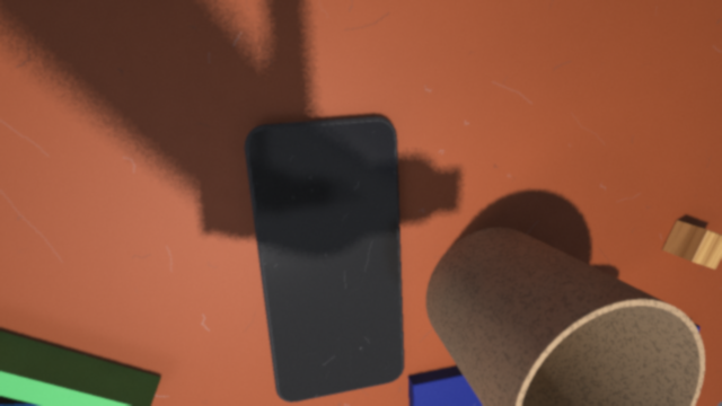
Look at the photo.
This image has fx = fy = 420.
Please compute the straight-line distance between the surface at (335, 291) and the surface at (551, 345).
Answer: 4.3 inches
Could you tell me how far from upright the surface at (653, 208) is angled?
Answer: 90 deg
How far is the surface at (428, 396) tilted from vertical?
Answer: 90 deg
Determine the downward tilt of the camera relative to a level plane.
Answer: 71 deg
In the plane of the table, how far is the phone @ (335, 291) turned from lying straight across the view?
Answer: 87 deg
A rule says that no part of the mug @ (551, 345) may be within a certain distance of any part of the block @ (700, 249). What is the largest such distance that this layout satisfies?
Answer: 2.3 inches
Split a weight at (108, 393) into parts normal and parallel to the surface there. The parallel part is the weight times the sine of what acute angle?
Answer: 89 deg
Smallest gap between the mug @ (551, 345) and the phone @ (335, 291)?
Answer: 0.6 inches
